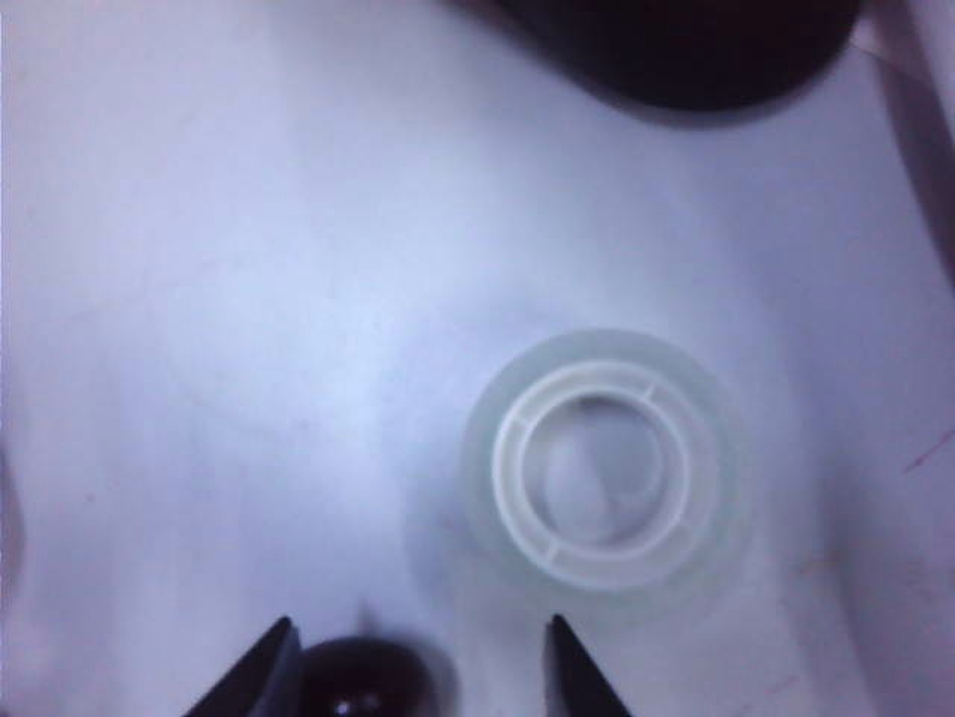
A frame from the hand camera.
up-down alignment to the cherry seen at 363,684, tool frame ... down: 0.021 metres
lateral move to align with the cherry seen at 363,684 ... left: 0.011 metres
